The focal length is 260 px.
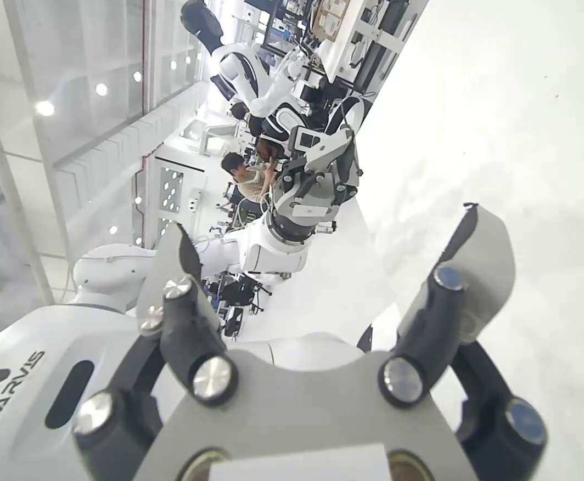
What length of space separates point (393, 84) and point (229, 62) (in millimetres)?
1287

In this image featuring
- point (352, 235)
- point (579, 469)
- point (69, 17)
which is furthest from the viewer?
point (69, 17)

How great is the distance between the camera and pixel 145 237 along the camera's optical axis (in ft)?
19.479

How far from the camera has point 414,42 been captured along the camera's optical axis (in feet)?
1.344

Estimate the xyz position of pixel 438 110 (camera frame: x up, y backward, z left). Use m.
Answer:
(0.190, -0.317, -0.216)

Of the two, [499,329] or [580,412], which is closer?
[580,412]

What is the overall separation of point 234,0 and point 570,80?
618.8 cm

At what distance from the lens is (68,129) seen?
13.296 ft

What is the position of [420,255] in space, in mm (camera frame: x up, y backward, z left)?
(-18, -305, -169)

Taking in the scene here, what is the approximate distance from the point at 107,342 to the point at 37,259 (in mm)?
5596

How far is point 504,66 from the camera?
0.229 metres

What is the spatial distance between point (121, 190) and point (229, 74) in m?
5.045

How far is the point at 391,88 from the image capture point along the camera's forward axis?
1.508ft

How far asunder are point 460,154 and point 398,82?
26.8 centimetres

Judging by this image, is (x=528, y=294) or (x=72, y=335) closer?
(x=528, y=294)

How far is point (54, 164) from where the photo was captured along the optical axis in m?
4.091

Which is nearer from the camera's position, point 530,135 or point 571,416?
point 571,416

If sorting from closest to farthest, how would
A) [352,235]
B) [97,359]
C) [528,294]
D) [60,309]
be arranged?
[528,294] < [97,359] < [60,309] < [352,235]

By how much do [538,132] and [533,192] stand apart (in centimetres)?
5.8

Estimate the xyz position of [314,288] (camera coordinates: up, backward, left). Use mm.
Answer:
(-459, -2583, -270)

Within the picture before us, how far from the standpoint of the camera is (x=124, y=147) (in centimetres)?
469.0

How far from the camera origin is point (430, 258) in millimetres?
289

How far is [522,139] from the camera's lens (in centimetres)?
20.4
